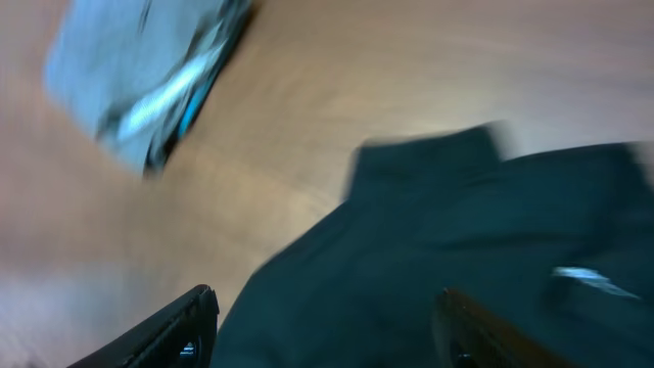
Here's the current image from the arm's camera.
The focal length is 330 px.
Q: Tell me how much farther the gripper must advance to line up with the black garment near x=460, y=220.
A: Approximately 0.210 meters.
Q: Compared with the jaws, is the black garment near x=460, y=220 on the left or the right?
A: Right.
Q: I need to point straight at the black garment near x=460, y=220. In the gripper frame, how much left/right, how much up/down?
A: Right by 0.133 meters, down by 0.098 meters.
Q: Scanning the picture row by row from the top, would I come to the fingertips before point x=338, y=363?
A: Yes.
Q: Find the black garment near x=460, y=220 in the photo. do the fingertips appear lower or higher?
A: Lower.
